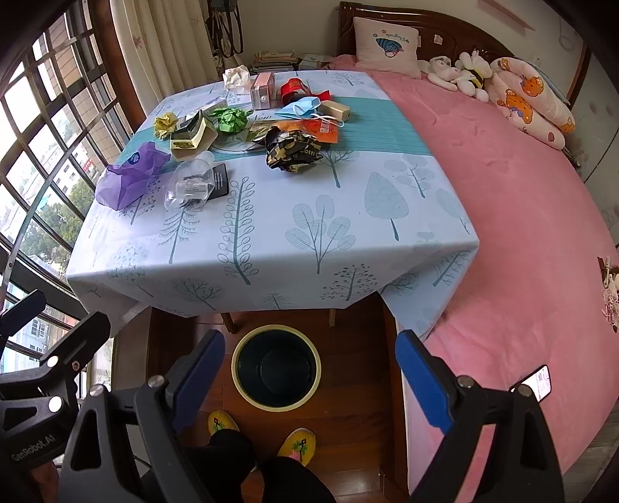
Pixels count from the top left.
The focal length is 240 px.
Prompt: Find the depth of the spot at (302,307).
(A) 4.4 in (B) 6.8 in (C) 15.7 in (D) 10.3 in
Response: (C) 15.7 in

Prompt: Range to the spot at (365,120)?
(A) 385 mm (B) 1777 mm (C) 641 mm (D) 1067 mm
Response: (A) 385 mm

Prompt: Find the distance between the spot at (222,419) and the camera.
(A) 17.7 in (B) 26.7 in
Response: (B) 26.7 in

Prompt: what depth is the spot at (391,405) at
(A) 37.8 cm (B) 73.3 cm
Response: (B) 73.3 cm

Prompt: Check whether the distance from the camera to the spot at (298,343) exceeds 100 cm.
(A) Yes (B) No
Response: (B) No

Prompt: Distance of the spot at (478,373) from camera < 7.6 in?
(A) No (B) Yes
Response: (A) No

